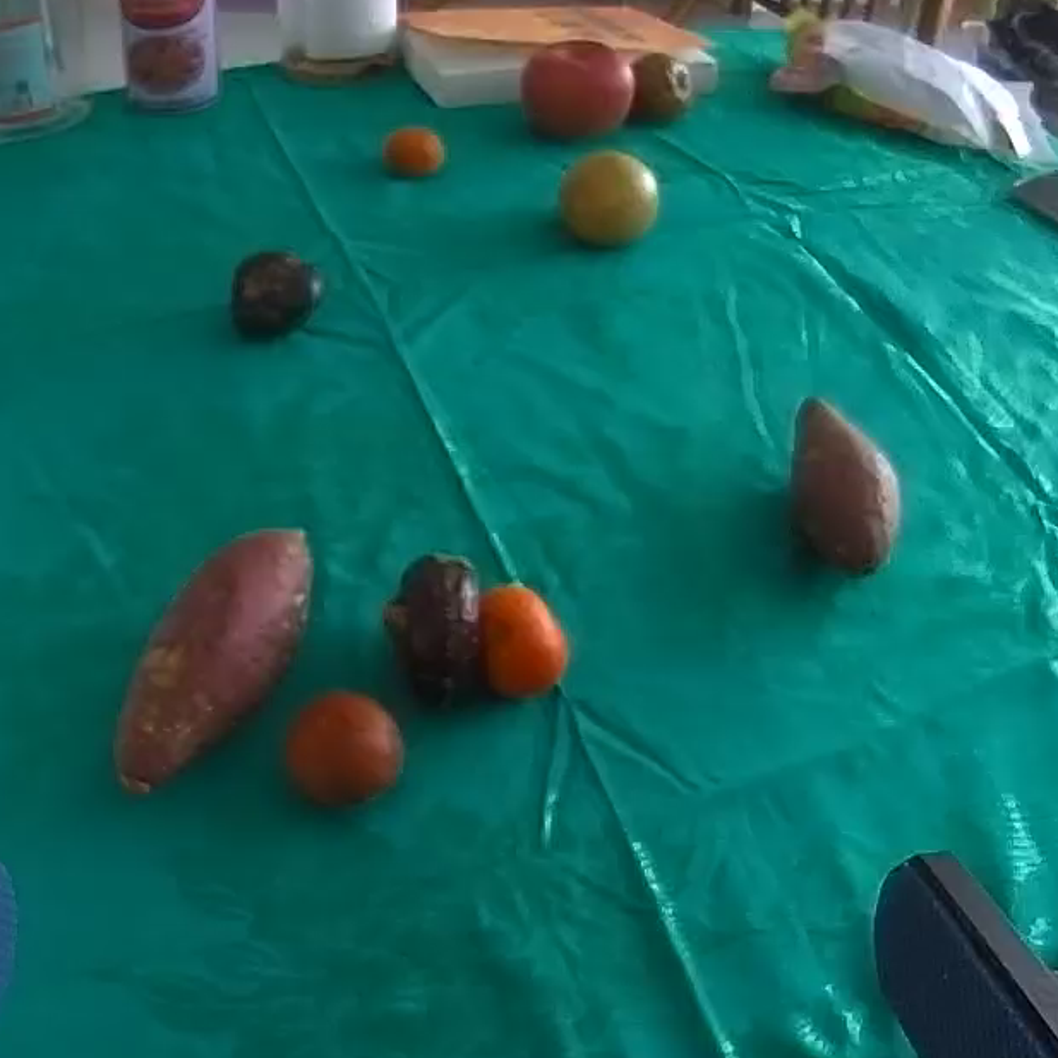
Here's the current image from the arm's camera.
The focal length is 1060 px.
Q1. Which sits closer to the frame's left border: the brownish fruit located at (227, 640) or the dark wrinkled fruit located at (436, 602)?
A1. the brownish fruit

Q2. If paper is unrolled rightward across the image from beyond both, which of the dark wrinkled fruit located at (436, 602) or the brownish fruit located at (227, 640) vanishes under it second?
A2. the dark wrinkled fruit

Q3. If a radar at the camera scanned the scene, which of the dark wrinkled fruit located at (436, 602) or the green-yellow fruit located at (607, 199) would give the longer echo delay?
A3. the green-yellow fruit

